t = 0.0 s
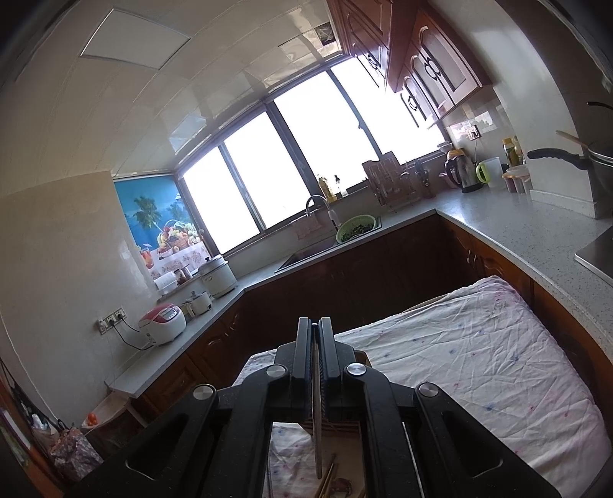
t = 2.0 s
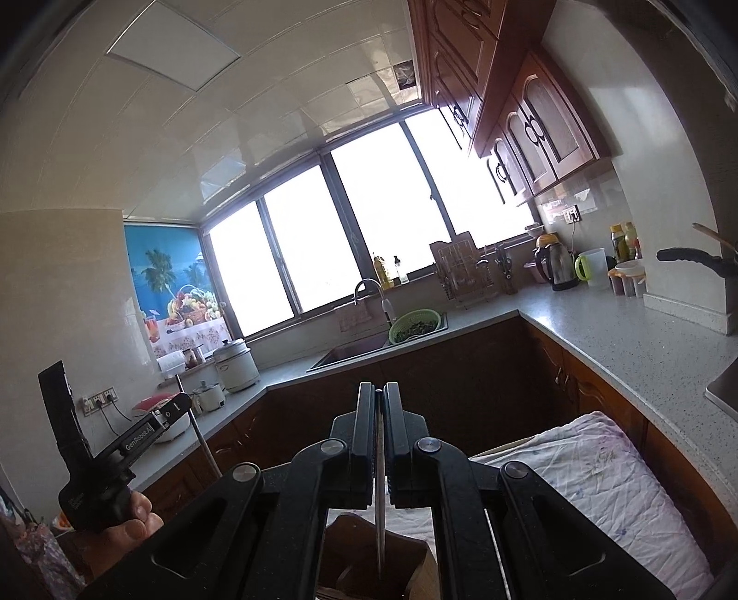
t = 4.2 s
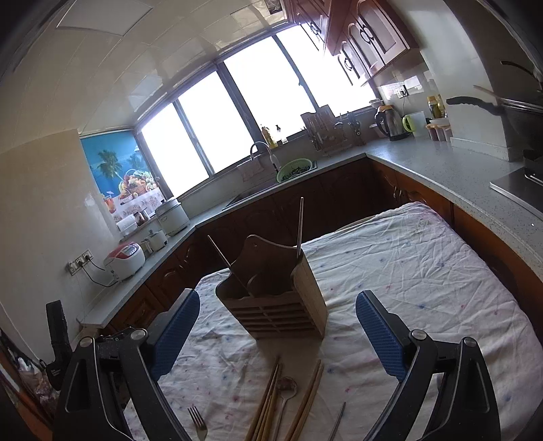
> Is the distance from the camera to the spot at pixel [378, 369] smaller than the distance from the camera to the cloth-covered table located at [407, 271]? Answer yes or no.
yes
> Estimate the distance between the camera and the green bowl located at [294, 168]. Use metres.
Somewhere near 1.67 m.
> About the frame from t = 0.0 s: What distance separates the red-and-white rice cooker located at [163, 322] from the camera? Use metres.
Approximately 1.17 m.
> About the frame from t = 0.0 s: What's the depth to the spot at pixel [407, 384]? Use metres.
0.36 m or so.
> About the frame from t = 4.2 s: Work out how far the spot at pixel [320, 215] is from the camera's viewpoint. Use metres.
1.45 m.
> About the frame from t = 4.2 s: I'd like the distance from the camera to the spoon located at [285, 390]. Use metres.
It's roughly 0.24 m from the lens.
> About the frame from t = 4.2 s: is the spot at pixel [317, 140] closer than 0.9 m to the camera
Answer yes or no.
no
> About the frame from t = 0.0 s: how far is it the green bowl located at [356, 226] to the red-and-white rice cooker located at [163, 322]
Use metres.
The distance is about 1.45 m.
